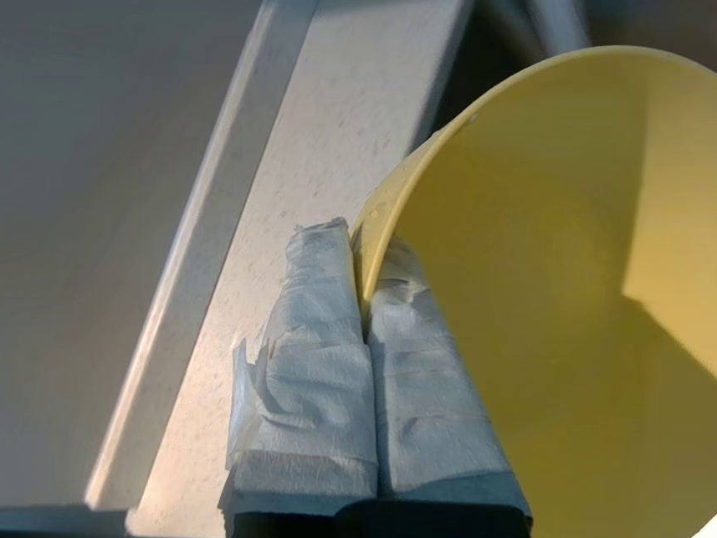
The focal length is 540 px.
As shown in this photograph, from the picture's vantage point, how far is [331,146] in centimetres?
40.7

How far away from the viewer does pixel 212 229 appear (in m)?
0.429

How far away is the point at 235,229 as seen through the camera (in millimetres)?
443

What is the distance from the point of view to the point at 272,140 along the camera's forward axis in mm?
444

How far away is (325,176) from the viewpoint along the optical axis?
0.402 metres

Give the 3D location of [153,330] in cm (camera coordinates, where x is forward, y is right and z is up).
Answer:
(41.4, -16.3, -4.9)

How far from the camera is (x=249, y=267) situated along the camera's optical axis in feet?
1.387

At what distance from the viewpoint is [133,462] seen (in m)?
0.418

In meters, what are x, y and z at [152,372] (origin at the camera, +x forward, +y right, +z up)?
(0.417, -0.165, -0.083)

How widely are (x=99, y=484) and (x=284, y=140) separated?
31.2 cm

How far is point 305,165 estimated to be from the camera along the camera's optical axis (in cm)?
41.7

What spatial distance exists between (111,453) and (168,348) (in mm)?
94

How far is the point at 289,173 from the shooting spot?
1.393 feet

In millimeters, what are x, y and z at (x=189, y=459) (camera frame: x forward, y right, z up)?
(405, -131, -148)
